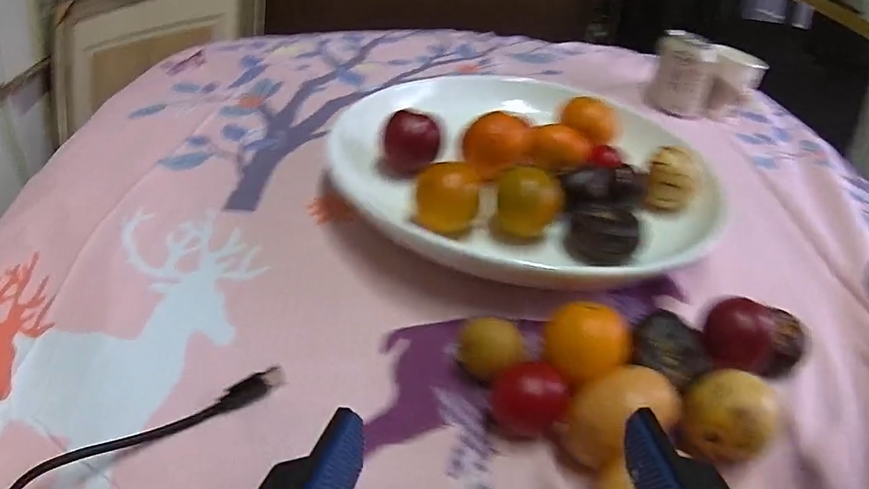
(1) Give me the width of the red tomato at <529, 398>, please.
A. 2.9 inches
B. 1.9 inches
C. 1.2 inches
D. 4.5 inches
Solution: C
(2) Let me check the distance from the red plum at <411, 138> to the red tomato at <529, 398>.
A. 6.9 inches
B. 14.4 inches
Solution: A
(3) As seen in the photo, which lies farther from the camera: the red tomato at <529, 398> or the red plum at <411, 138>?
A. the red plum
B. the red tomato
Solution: A
